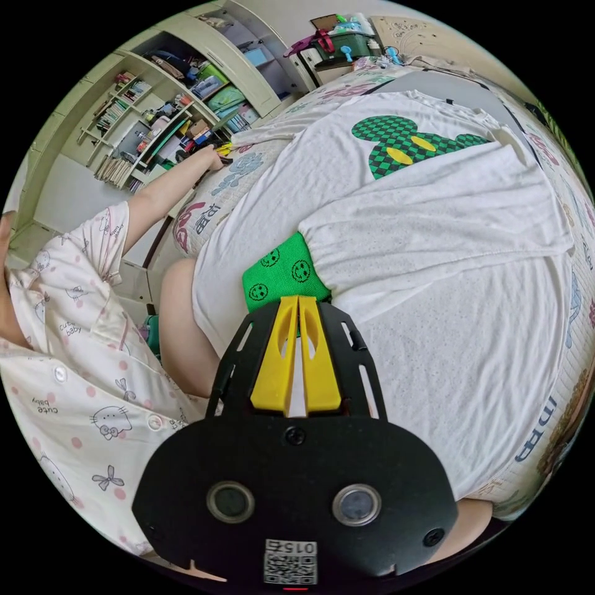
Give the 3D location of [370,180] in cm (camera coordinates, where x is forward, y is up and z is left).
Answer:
(18.0, 15.5, -9.9)

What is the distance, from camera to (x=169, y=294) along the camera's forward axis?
0.324 m

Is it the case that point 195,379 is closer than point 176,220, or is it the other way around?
point 195,379

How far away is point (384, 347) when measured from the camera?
15.2 centimetres

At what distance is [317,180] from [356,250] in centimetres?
15.6

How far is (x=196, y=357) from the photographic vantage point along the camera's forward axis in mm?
312

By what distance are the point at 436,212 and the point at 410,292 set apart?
9.4 cm

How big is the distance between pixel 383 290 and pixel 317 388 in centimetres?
12.0

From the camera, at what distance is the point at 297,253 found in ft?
0.636

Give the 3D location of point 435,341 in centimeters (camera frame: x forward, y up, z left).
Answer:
(13.0, -3.8, -13.3)

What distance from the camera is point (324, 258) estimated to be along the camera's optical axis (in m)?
0.176

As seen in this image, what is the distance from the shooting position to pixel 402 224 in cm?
14.7

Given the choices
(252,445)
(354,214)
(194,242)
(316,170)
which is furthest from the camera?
(194,242)

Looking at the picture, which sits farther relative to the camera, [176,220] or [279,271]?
[176,220]

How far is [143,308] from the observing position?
167.5 cm

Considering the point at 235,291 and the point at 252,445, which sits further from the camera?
the point at 235,291

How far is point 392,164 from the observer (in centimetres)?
17.0

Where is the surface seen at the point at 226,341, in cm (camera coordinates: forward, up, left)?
(24.7, -6.0, 10.1)

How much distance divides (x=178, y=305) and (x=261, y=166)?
40.1 centimetres

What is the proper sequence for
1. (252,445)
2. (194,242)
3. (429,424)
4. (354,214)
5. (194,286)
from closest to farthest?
(252,445), (429,424), (354,214), (194,286), (194,242)

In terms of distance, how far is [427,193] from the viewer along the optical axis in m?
0.138

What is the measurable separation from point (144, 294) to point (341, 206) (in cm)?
277.5

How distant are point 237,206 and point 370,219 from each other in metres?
0.286
